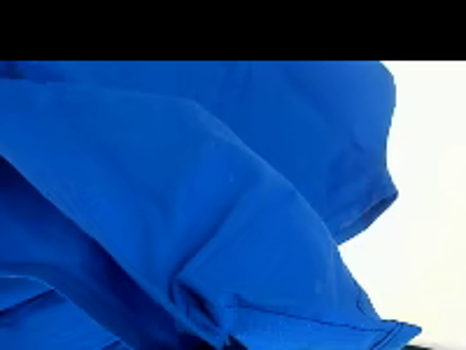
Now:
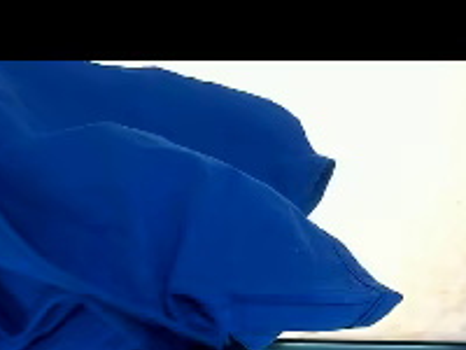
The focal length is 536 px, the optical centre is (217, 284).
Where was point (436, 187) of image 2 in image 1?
out of view
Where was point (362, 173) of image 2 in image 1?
[464, 168]
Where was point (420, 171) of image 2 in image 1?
out of view
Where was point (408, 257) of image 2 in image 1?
out of view
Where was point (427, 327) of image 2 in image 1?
out of view
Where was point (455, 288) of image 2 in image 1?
out of view
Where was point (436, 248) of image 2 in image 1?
out of view
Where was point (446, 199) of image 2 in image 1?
out of view
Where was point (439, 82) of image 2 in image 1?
out of view
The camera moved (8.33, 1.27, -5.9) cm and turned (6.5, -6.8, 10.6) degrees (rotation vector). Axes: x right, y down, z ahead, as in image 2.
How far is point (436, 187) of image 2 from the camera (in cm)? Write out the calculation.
Match in image 1: out of view, so can't triangulate
Estimated depth ≈ 40.3 cm
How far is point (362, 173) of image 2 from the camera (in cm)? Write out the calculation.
Match in image 1: (464, 168)
Lens distortion: small
Without the rotation = (464, 168) rotated by (-6.5, 6.8, -10.6) degrees = (517, 174)
Parallax in x = 517 - 362 = 155 px
Pixels from centre = 517 - 217 = 300 px
Depth = (focal length × move right - pixels from centre × move ahead) / parallax = (536 × 8.33 - 300 × (-5.9)) / 155 = (4464.88 - (-1770)) / 155 = 6234.88 / 155 = 40.2 cm
